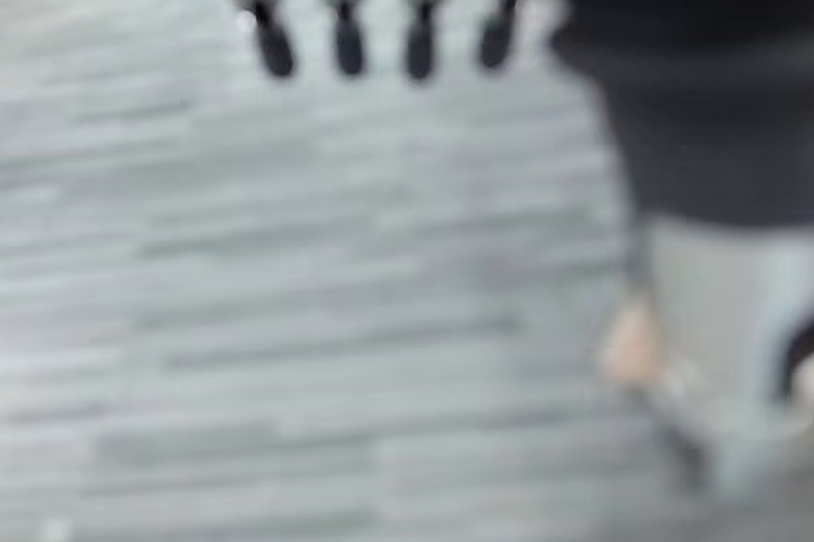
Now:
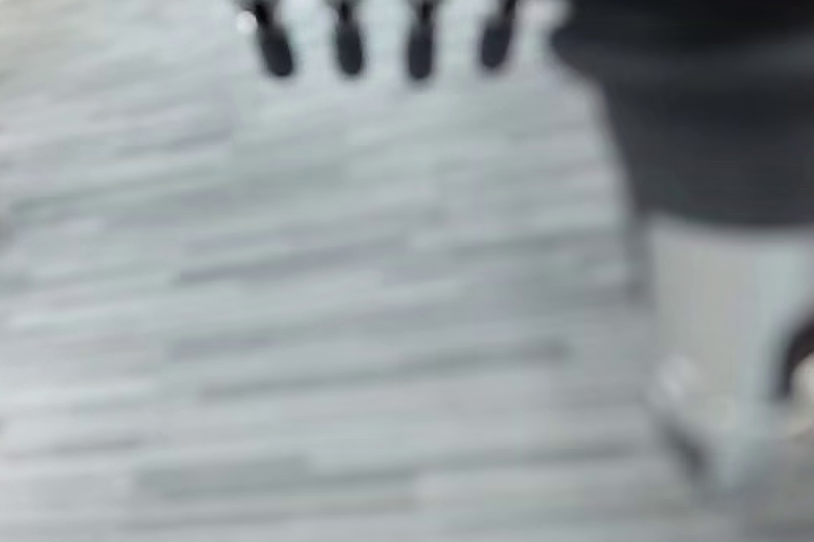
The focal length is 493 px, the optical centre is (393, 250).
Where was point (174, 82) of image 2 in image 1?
[135, 49]
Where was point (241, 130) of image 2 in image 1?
[205, 102]
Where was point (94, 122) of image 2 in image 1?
[47, 86]
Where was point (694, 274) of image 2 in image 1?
moved
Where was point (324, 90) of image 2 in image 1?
hidden
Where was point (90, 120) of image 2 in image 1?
[44, 84]
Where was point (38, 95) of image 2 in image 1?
out of view
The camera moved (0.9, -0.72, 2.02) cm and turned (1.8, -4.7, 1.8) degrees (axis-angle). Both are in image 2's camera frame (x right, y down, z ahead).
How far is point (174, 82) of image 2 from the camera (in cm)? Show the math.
Same point in image 1: (135, 49)
Lens distortion: small
Without the rotation = (135, 49) rotated by (-1.8, 4.7, -1.8) degrees = (182, 81)
Disparity in x = 182 - 174 = 8 px, too small to triangulate
Depth ≈ 115.7 cm
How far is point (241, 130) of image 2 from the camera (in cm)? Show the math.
Same point in image 1: (205, 102)
Lens distortion: small
Without the rotation = (205, 102) rotated by (-1.8, 4.7, -1.8) degrees = (247, 128)
Disparity in x = 247 - 241 = 6 px, too small to triangulate
Depth ≈ 99.1 cm
